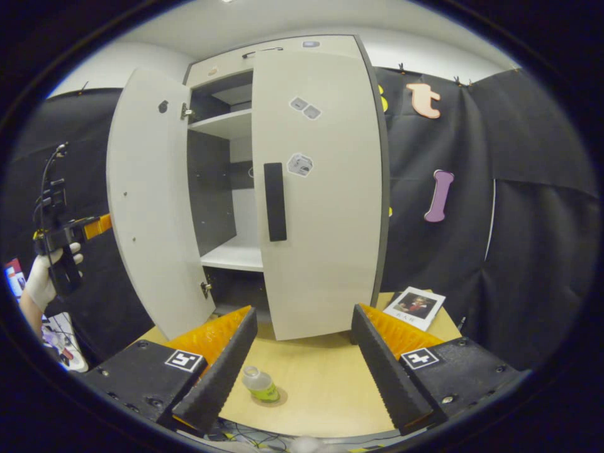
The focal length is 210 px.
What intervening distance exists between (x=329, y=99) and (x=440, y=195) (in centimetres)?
83.5

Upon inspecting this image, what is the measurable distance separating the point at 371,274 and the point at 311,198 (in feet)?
0.791

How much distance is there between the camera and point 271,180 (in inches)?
13.15

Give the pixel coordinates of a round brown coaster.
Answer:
(282, 397)

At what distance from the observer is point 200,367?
5.8 centimetres

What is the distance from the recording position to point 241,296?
0.687 m

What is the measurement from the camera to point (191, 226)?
0.496m

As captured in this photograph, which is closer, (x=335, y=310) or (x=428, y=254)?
(x=335, y=310)

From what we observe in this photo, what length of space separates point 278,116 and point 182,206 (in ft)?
1.140

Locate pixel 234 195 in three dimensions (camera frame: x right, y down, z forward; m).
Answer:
(-0.266, -0.140, 0.753)

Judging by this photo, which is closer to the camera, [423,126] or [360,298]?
[360,298]

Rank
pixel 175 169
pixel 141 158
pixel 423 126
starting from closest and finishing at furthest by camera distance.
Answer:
pixel 141 158
pixel 175 169
pixel 423 126

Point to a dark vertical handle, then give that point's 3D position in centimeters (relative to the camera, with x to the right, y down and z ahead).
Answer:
(274,202), at (-4.8, -4.8, 34.4)

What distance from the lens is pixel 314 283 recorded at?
1.363ft

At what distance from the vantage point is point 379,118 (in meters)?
0.343

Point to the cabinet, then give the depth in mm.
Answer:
(228,188), 722 mm

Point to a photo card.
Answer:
[414, 307]

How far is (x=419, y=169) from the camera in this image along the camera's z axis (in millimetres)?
834

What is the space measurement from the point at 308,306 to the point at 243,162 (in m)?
0.615

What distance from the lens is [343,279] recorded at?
1.394 feet

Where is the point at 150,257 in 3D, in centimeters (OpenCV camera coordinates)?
(-32.5, 7.3, 33.5)
